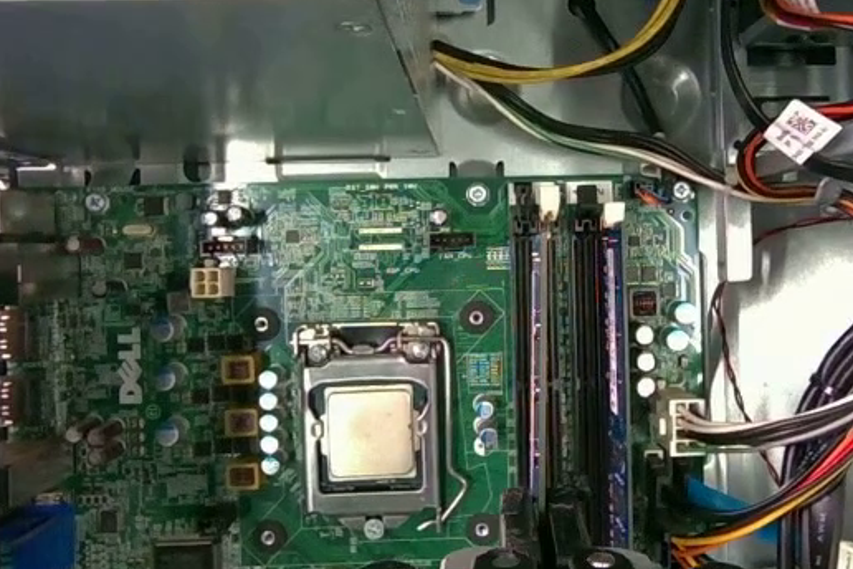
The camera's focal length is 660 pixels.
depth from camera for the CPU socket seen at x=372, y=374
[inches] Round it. 9
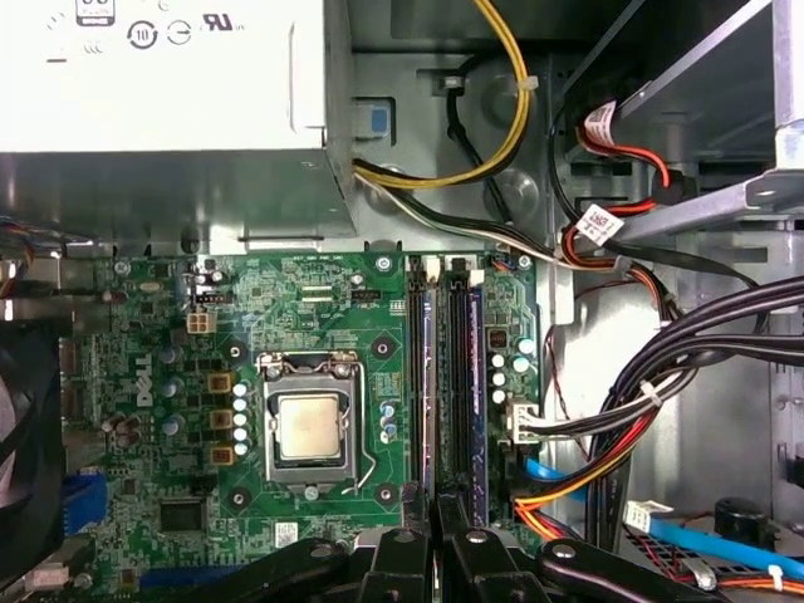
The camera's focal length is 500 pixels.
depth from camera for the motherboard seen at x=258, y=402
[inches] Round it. 10
